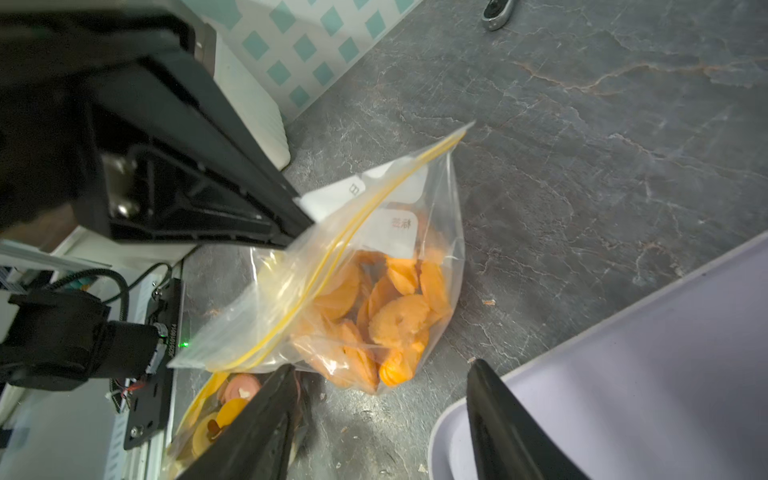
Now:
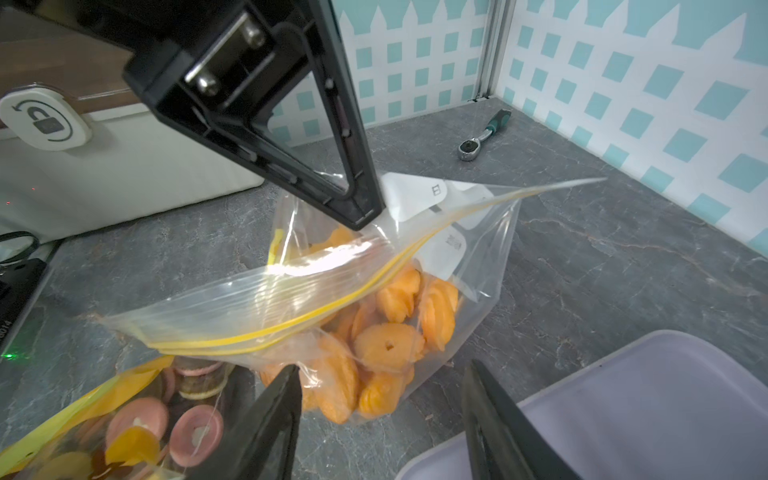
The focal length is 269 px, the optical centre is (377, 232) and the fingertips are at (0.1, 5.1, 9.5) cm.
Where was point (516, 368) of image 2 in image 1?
[575, 293]
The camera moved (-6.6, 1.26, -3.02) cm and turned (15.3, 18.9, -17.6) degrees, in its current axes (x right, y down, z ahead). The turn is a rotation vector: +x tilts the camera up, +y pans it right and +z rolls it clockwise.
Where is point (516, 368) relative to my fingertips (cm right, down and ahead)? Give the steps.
Same point in image 1: (575, 293)
Lens distortion: small
Without the rotation = (575, 293) rotated by (-15.3, -18.9, 17.6) degrees = (442, 402)
Parallax in x = 442 - 516 = -74 px
Pixels from centre = 442 - 377 = 65 px
Depth = (focal length · move right - pixels from centre · move ahead) / parallax = (269 · (-6.6) - 65 · (-3.02)) / (-74) = (-1775.4 - (-196.3)) / (-74) = -1579.1 / (-74) = 21.3 cm
Right of the camera ≈ 11.0 cm
Down from the camera ≈ 10.1 cm
Offset = (right, down, depth) - fingertips = (11.0, 10.1, 21.3) - (0.1, 5.1, 9.5) = (10.9, 5.0, 11.8) cm
Would the fingertips close on that exact spot? no
